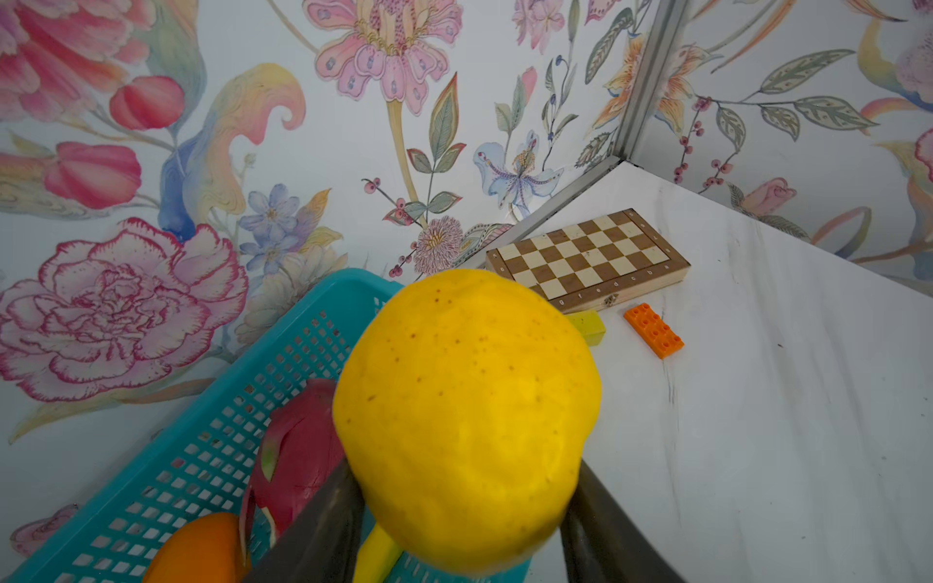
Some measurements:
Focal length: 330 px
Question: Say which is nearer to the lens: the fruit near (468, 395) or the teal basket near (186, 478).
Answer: Looks like the fruit.

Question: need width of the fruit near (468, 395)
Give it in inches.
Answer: Best guess: 2.4 inches.

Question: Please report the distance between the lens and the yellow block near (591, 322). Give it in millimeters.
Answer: That's 379 millimeters.

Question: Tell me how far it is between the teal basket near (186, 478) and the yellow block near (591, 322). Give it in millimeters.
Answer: Somewhere around 399 millimeters.

